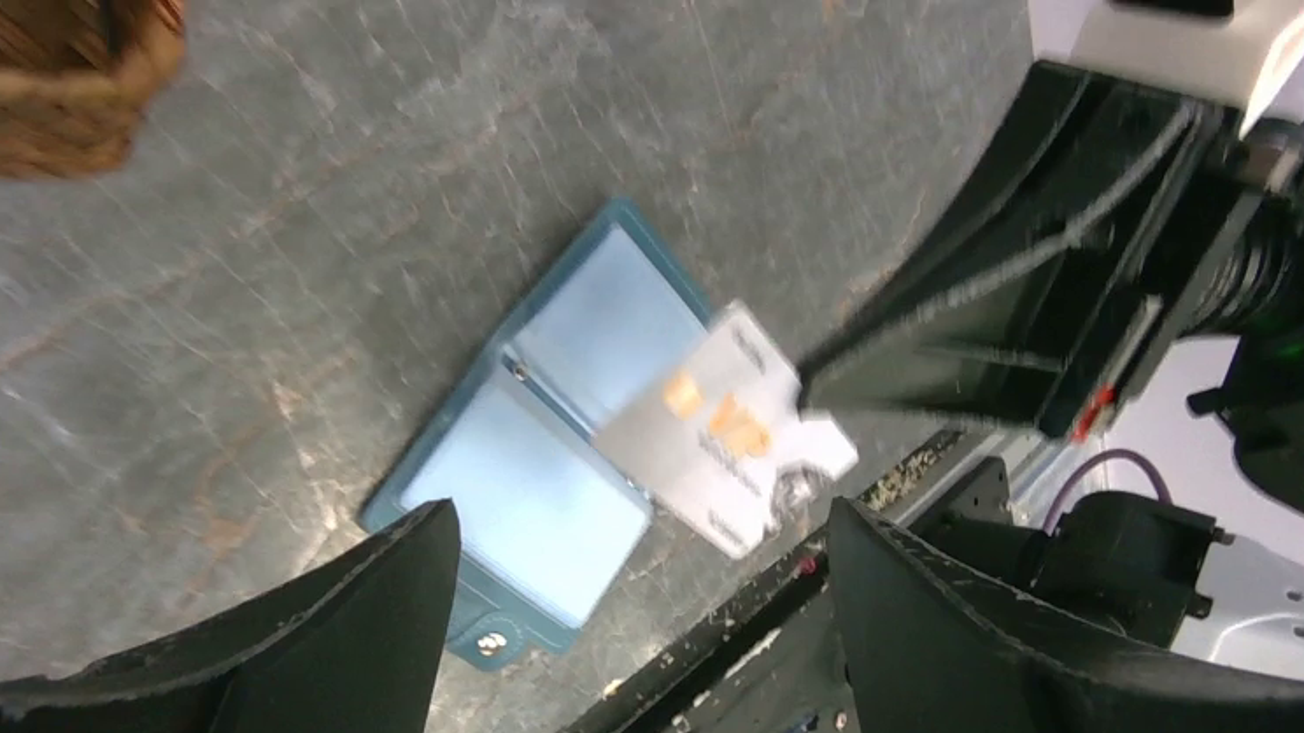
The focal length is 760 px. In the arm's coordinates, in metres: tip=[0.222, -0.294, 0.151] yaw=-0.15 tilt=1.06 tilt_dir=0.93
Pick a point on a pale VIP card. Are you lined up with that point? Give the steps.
Pale VIP card: pixel (708, 442)
Going straight down, the gripper lands at: (375, 476)
Error right in the picture ≈ 0.055 m
Error up in the picture ≈ 0.013 m
Picture right, in the arm's axes = (cos(yaw), sin(yaw)) = (cos(-0.15), sin(-0.15)) = (0.989, -0.149)
Picture up, in the arm's axes = (-sin(yaw), cos(yaw)) = (0.149, 0.989)
Move = error right * picture right + error up * picture up = 0.055 * (0.989, -0.149) + 0.013 * (0.149, 0.989) = (0.056, 0.005) m
Target = tip + move = (0.222, -0.294) + (0.056, 0.005) = (0.278, -0.289) m
Length of the move = sqrt(0.056^2 + 0.005^2) = 0.056 m
Lined up (within 0.02 m)? 0.056 >= 0.02, so no
